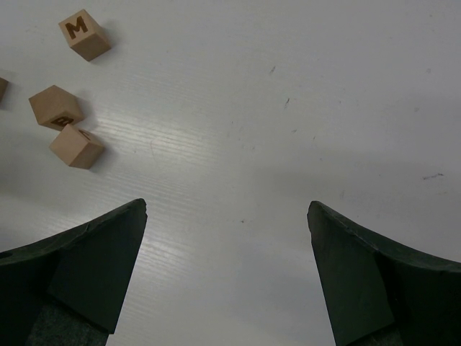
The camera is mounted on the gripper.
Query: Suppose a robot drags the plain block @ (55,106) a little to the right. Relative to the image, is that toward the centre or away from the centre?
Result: toward the centre
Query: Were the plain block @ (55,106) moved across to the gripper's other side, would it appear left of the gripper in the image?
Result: no
